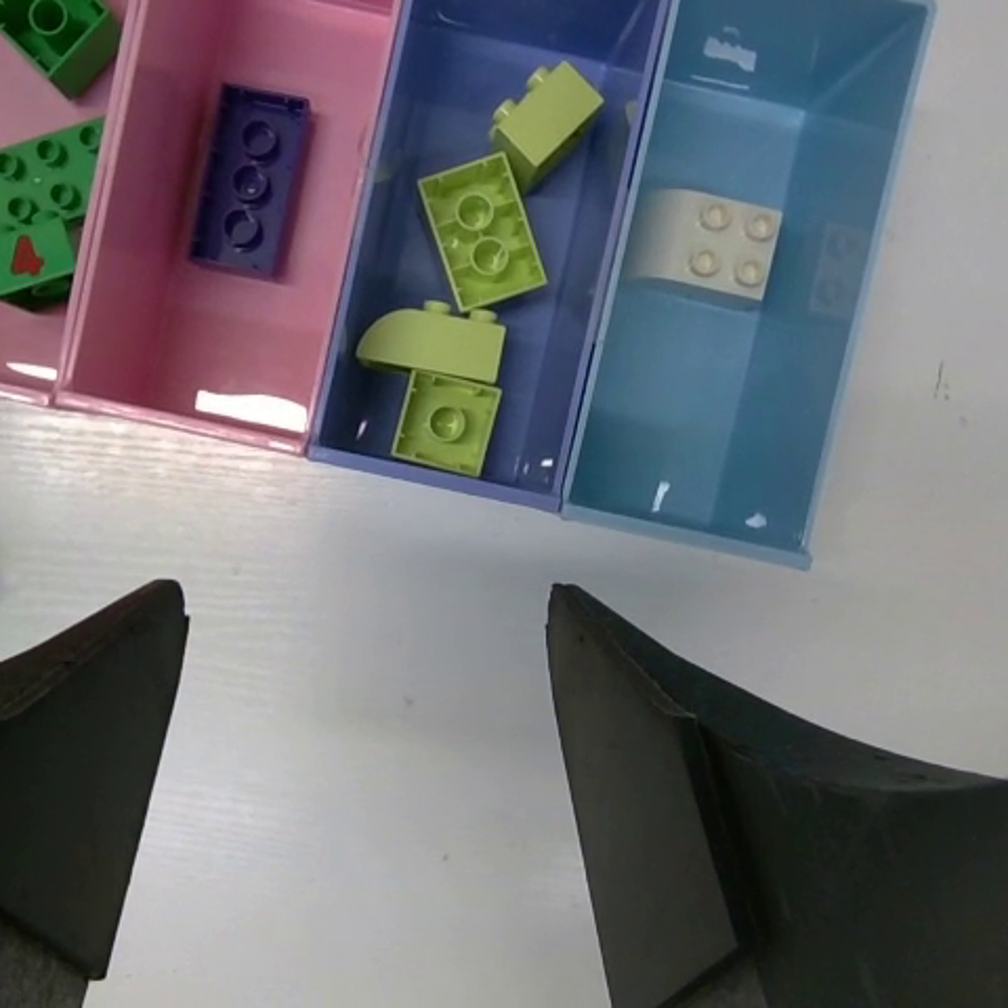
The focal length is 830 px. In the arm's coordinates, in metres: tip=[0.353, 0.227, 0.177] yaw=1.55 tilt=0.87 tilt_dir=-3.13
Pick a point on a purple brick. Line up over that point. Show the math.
Purple brick: pixel (255, 177)
Spot straight below the gripper: (399, 546)
Error right in the image ≈ -0.051 m
Error up in the image ≈ 0.133 m
Image right, in the arm's axes = (cos(yaw), sin(yaw)) = (cos(1.55), sin(1.55)) = (0.021, 1.000)
Image up, in the arm's axes = (-sin(yaw), cos(yaw)) = (-1.000, 0.021)
Move = error right × image right + error up × image up = -0.051 × (0.021, 1.000) + 0.133 × (-1.000, 0.021) = (-0.134, -0.048) m
Target = tip + move = (0.353, 0.227) + (-0.134, -0.048) = (0.219, 0.179) m
Distance to move = √((-0.134)² + (-0.048)²) = 0.142 m
Already lined up (within 0.02 m)? 0.142 ≥ 0.02, so no
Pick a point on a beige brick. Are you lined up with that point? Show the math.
Beige brick: pixel (710, 236)
Spot straight below the gripper: (399, 546)
Error right in the image ≈ 0.108 m
Error up in the image ≈ 0.108 m
Image right, in the arm's axes = (cos(yaw), sin(yaw)) = (cos(1.55), sin(1.55)) = (0.021, 1.000)
Image up, in the arm's axes = (-sin(yaw), cos(yaw)) = (-1.000, 0.021)
Move = error right × image right + error up × image up = 0.108 × (0.021, 1.000) + 0.108 × (-1.000, 0.021) = (-0.106, 0.110) m
Target = tip + move = (0.353, 0.227) + (-0.106, 0.110) = (0.247, 0.337) m
Distance to move = √((-0.106)² + 0.110²) = 0.153 m
Lined up (within 0.02 m)? 0.153 ≥ 0.02, so no
